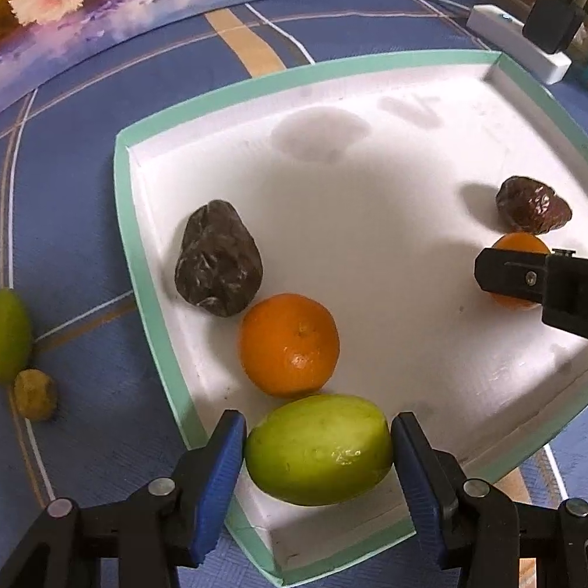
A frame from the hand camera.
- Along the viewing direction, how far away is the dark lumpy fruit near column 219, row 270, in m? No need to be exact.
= 0.13
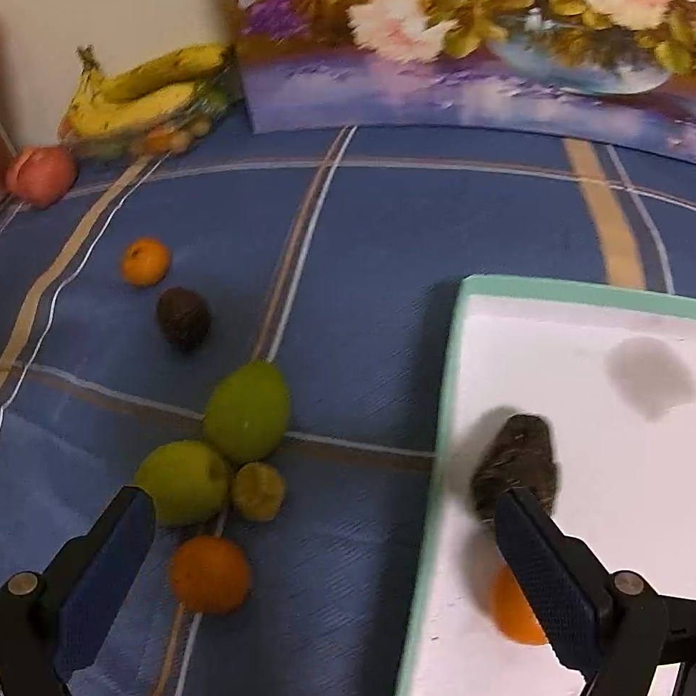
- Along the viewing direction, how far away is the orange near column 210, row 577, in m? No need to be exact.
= 0.16
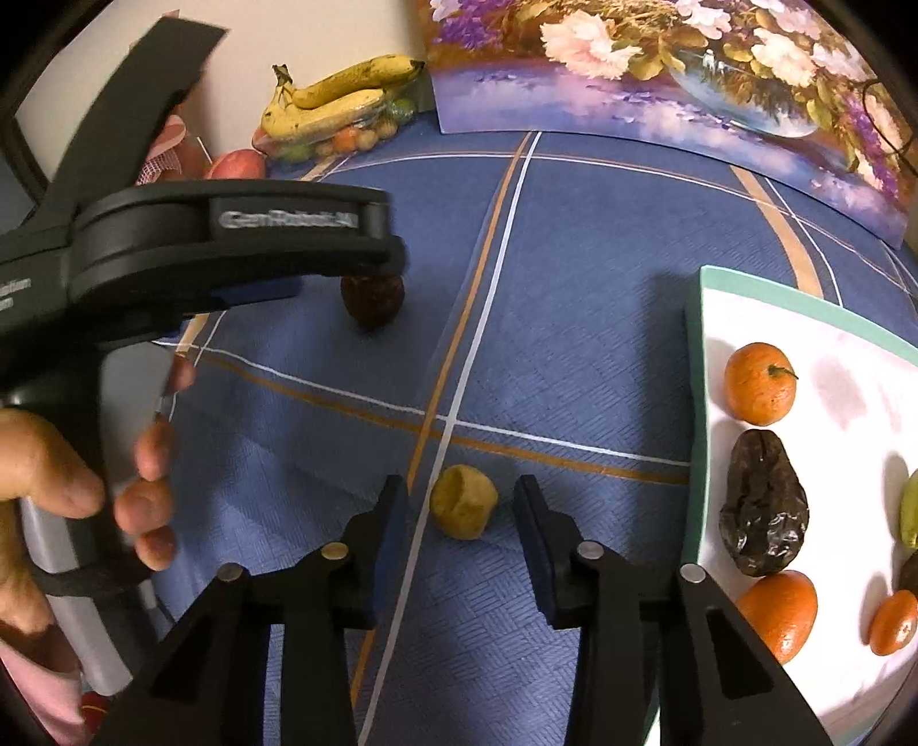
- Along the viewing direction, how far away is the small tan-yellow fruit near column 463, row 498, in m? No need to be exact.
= 0.11
